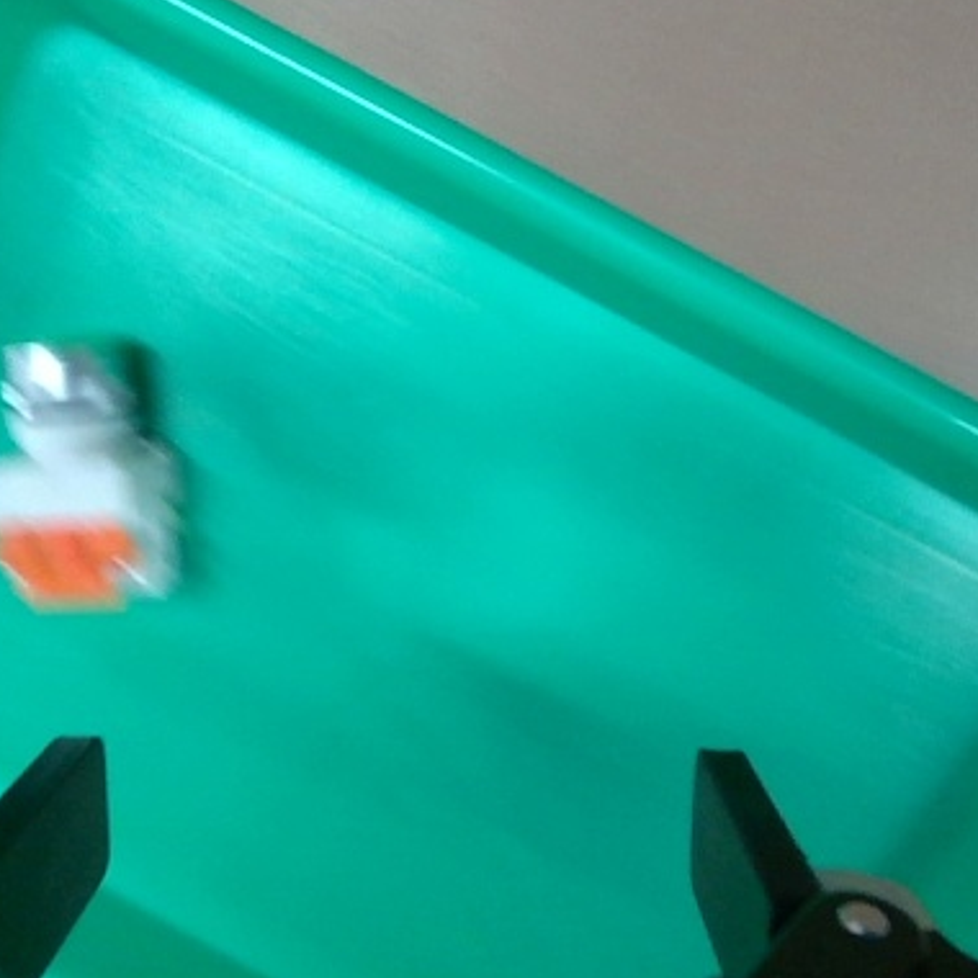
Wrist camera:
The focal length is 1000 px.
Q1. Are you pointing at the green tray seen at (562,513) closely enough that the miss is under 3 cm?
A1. No.

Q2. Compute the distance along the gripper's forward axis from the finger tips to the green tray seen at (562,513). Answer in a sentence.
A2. Depth-wise, along the approach, the green tray seen at (562,513) lies in front of the fingers by 9 cm.

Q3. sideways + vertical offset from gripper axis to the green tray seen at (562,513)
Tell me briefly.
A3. You'd move 3 cm to the right and 3 cm up.

